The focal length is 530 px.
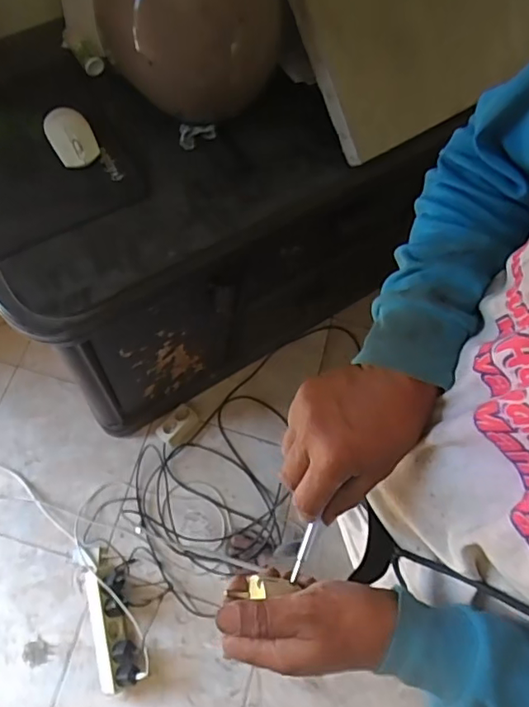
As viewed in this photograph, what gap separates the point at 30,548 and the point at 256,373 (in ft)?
2.36

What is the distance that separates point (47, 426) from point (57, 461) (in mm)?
102

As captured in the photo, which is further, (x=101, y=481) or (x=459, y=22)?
(x=101, y=481)

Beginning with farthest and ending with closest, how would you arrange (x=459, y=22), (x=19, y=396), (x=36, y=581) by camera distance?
(x=19, y=396) > (x=36, y=581) > (x=459, y=22)

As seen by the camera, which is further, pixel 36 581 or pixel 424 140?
pixel 36 581

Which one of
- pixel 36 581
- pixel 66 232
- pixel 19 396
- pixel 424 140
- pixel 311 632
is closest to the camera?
pixel 311 632

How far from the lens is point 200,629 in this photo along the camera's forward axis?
1280 mm

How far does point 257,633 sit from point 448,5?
0.98 meters

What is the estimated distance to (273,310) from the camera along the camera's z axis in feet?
4.19

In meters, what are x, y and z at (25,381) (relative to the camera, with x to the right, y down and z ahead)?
(-0.666, 0.078, 1.429)

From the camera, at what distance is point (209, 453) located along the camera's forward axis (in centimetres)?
140.7

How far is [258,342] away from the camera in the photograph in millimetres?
1417

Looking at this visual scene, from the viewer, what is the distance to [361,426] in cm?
36.6

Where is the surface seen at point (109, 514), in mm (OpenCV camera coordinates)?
(-387, 395, 1320)

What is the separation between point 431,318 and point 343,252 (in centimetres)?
81.8

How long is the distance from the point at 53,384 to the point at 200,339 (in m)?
0.55

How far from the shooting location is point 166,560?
1.31 meters

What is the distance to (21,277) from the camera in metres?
0.63

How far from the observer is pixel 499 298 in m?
0.36

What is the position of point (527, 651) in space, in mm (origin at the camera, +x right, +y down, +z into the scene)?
(163, 184, 361)

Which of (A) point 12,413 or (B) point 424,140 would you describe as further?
(A) point 12,413

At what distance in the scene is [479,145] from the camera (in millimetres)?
391

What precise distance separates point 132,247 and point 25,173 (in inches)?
7.65
